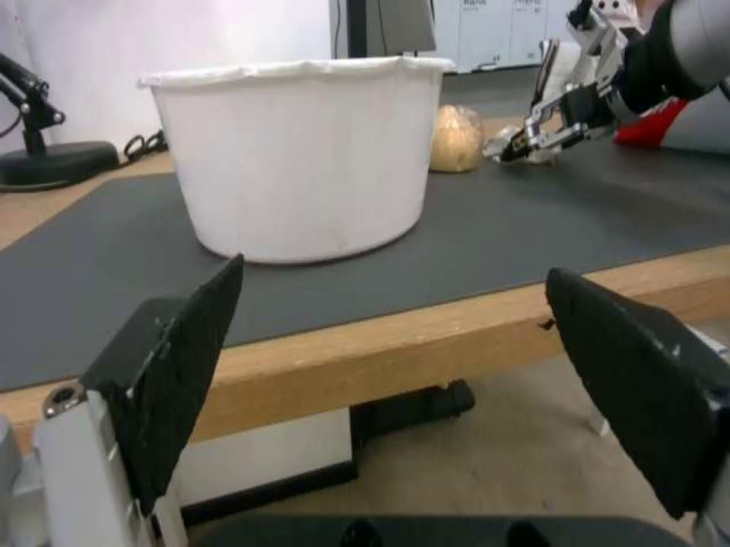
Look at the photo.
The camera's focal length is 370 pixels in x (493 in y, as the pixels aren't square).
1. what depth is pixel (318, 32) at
approximately 0.736 meters
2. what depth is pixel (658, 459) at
approximately 0.077 meters
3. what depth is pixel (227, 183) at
approximately 0.225 meters
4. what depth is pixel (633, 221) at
approximately 0.285 meters
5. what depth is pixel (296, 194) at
approximately 0.219 meters
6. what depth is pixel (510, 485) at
approximately 1.068 meters
